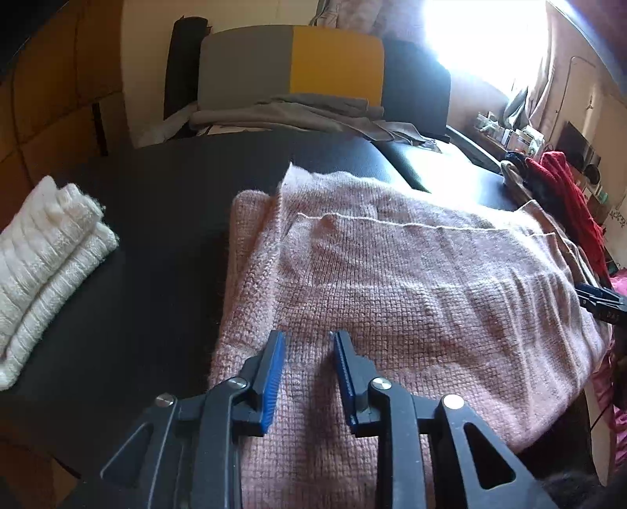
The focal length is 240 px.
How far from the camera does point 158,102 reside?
746mm

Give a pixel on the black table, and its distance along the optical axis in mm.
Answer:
(157, 204), 241 mm

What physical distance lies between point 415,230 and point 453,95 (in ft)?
4.363

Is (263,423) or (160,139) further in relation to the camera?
(160,139)

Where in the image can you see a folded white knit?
(47, 255)

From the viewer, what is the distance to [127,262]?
0.181 m

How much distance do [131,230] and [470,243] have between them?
33.9cm

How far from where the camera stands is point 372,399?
69mm

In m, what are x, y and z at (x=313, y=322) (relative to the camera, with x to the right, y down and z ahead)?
(0.003, 0.028, 0.128)

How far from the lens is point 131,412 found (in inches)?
4.03

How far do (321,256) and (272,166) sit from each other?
204mm

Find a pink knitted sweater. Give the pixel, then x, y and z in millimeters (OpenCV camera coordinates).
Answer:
(392, 282), at (53, 8, 148)

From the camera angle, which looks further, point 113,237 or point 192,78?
point 192,78

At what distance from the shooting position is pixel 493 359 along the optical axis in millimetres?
112

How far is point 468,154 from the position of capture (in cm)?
74.1

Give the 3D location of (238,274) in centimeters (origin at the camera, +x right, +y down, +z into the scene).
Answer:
(-4.2, 0.2, 14.3)

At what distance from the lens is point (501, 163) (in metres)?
0.401

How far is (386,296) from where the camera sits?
13.9 cm

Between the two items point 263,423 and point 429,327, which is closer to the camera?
point 263,423

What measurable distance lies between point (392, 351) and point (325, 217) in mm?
117
